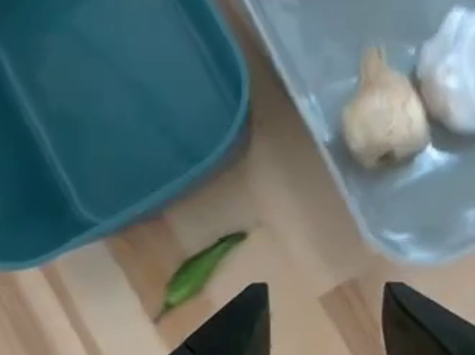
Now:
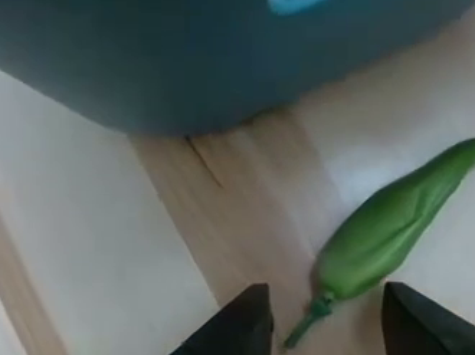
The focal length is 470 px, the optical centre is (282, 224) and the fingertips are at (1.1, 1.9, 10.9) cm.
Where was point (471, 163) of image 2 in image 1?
[232, 244]
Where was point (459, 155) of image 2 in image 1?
[225, 242]
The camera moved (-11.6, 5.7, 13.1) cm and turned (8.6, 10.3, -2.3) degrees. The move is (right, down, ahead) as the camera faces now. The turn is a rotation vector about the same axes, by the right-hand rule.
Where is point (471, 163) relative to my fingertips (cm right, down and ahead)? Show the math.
Same point in image 1: (232, 244)
Lens distortion: small
Without the rotation = (232, 244) rotated by (-8.6, -10.3, 2.3) degrees = (140, 314)
Parallax in x = 140 - 471 = -331 px
Pixels from centre = 140 - 282 = -142 px
Depth = (focal length · move right - pixels from centre · move ahead) / parallax = (470 · (-11.6) - (-142) · 13.1) / (-331) = (-5452 - (-1860.2)) / (-331) = -3591.8 / (-331) = 10.9 cm
Right of the camera = (x - centre x) · depth / focal length = (471 - 282) · 10.9 / 470 = 4.4 cm
Down from the camera = (y - centre y) · depth / focal length = (163 - 224) · 10.9 / 470 = -1.4 cm
Offset = (right, down, depth) - fingertips = (4.4, -1.4, 10.9) - (1.1, 1.9, 10.9) = (3.3, -3.3, 0.0) cm
Between the fingers? no
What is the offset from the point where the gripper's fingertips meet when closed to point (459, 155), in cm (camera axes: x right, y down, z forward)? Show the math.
Same point in image 1: (225, 242)
Lens distortion: small
Without the rotation = (225, 242) rotated by (-8.6, -10.3, 2.3) degrees = (132, 312)
Parallax in x = 132 - 459 = -327 px
Pixels from centre = 132 - 282 = -150 px
Depth = (focal length · move right - pixels from centre · move ahead) / parallax = (470 · (-11.6) - (-150) · 13.1) / (-327) = (-5452 - (-1965)) / (-327) = -3487 / (-327) = 10.7 cm
Right of the camera = (x - centre x) · depth / focal length = (459 - 282) · 10.7 / 470 = 4.0 cm
Down from the camera = (y - centre y) · depth / focal length = (155 - 224) · 10.7 / 470 = -1.6 cm
Offset = (right, down, depth) - fingertips = (4.0, -1.6, 10.7) - (1.1, 1.9, 10.9) = (2.9, -3.5, -0.2) cm
Between the fingers? no
